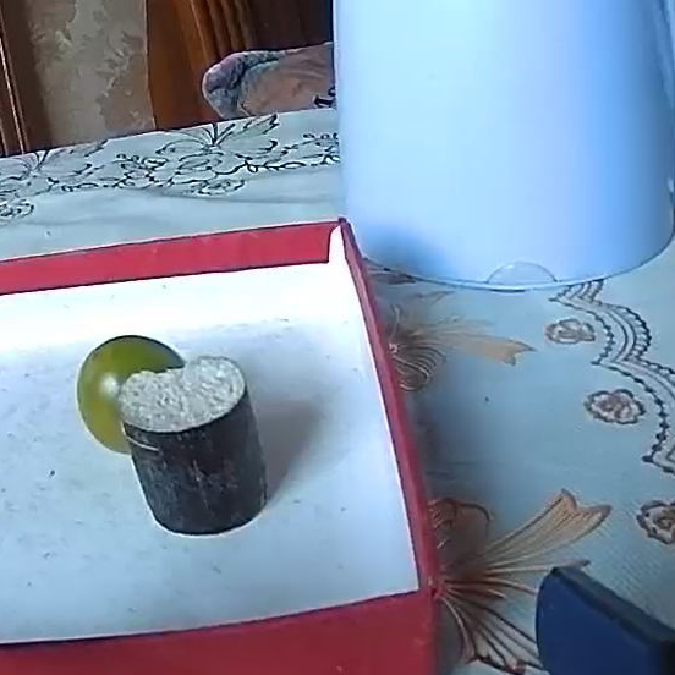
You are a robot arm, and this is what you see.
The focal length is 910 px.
The direction the green fruit at (122, 356) must move sideways to be horizontally centred in the image is right.
The position of the dark cut cylinder at (184, 422), relative to the green fruit at (122, 356) in the camera's left/right, up/down and forward/back directions, is 20 mm to the right, 16 mm down and 33 mm back.
